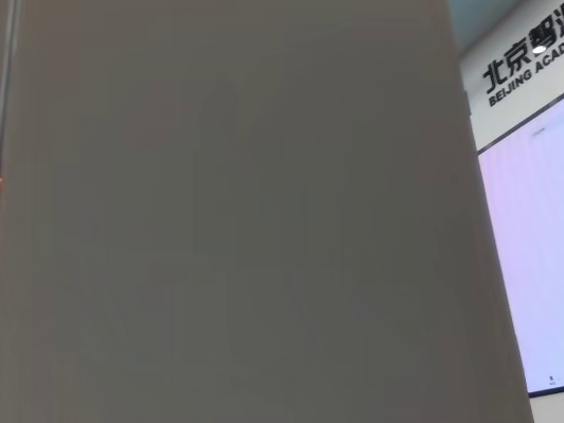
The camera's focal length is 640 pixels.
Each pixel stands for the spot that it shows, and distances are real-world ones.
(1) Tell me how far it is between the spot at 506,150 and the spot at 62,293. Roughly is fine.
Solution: 5542 millimeters
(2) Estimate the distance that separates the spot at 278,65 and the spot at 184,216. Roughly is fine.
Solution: 161 millimeters
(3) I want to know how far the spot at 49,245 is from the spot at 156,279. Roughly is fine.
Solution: 68 millimeters
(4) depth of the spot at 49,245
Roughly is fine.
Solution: 394 millimeters
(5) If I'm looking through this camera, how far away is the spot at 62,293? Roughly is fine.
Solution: 388 millimeters
